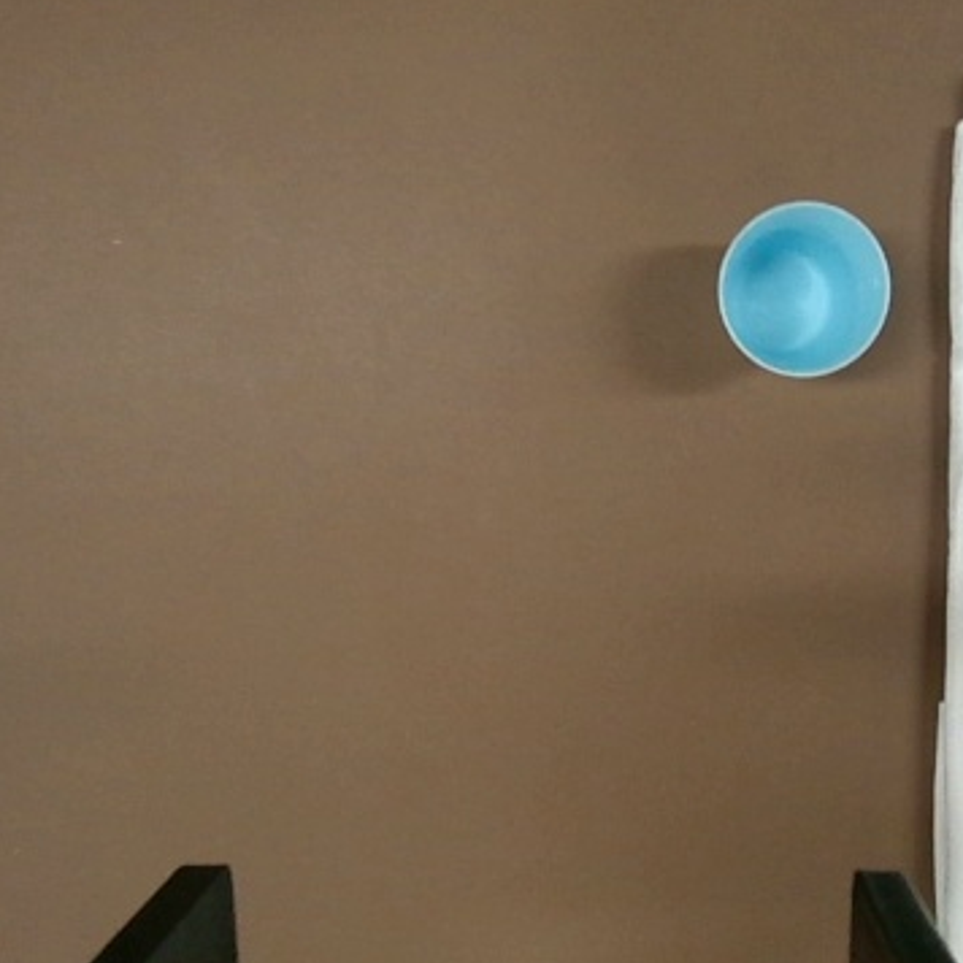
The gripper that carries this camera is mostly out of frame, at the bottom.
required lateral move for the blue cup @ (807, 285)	right
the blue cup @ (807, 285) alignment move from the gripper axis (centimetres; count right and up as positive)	(11.2, 16.1)
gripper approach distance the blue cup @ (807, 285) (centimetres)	39.4
